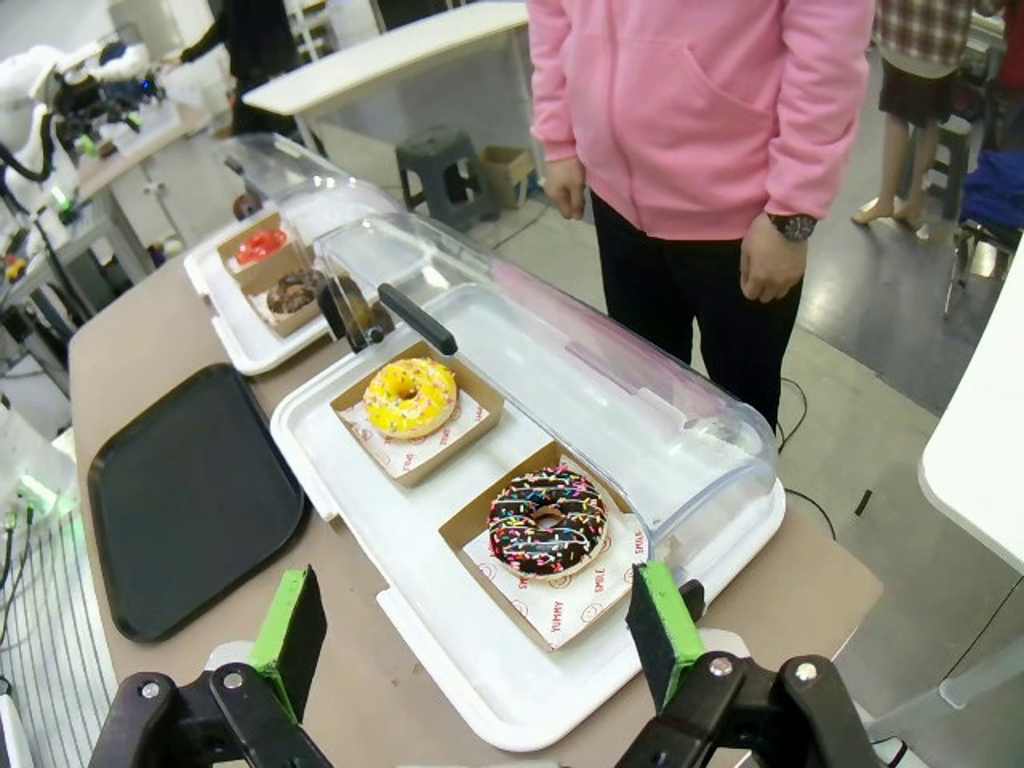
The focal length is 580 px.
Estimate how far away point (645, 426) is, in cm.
37.8
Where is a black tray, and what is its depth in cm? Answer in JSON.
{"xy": [197, 500], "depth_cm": 57.6}
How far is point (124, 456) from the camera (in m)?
0.65
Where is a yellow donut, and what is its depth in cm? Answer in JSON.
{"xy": [410, 396], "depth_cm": 58.0}
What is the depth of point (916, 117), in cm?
159.2
